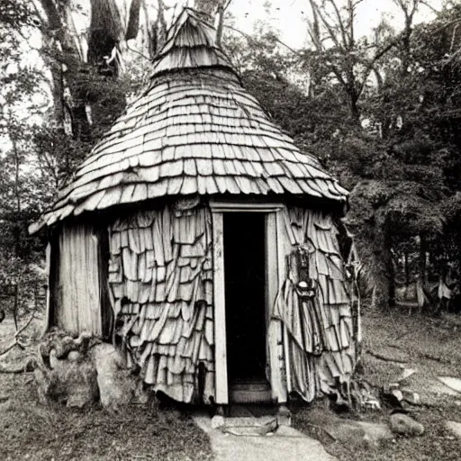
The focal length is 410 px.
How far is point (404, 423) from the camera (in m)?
4.145
